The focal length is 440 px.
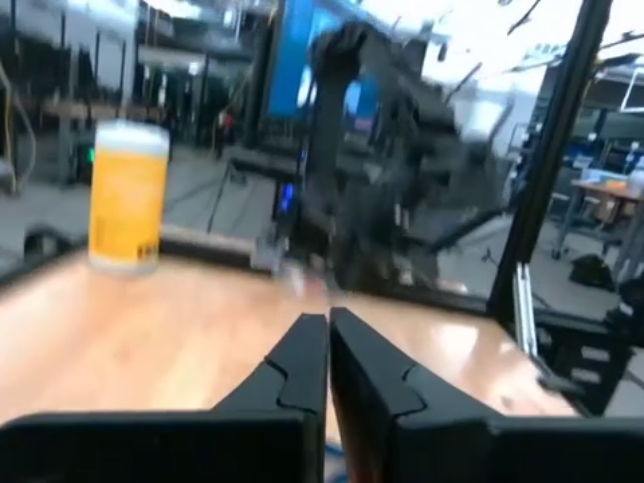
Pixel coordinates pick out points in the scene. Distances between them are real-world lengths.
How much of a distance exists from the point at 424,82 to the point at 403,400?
526mm

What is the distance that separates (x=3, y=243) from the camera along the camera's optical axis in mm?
2719

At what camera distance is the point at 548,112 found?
70.2 centimetres

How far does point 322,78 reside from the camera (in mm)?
700

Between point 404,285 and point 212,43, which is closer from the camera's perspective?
point 404,285

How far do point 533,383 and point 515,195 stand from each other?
0.30 metres

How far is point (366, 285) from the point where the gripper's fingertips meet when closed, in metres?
0.66

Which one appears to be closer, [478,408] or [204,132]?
[478,408]

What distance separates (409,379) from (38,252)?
73.6cm

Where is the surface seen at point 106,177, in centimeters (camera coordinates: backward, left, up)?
(-60.0, 31.0, 9.2)

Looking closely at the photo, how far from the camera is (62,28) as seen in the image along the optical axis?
14.142ft

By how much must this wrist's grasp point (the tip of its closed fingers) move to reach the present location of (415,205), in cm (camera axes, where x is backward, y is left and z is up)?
(-40.7, -10.6, 6.1)

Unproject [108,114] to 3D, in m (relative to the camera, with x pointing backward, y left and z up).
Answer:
(-4.858, 2.495, 1.478)

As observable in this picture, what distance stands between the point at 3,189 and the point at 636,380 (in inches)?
197.79

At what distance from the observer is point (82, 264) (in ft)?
2.10

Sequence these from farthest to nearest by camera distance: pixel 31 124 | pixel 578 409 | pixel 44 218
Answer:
1. pixel 31 124
2. pixel 44 218
3. pixel 578 409

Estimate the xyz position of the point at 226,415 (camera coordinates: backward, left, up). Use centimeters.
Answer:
(-3.6, 0.8, -1.5)

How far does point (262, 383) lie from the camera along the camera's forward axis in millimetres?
66

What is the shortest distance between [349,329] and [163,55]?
5688 millimetres

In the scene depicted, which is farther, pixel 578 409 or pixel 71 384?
pixel 578 409

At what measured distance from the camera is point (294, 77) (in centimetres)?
125.0

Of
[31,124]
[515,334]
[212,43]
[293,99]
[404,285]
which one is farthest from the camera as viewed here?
[212,43]

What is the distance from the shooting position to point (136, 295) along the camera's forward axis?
581 millimetres

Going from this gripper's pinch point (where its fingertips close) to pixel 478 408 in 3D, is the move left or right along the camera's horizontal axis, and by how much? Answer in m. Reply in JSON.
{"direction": "right", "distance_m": 0.021}

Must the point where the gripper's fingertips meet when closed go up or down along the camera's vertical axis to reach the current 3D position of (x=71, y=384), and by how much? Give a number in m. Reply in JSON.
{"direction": "down", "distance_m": 0.113}

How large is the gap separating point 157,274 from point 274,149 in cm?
75.0

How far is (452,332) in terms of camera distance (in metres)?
0.69
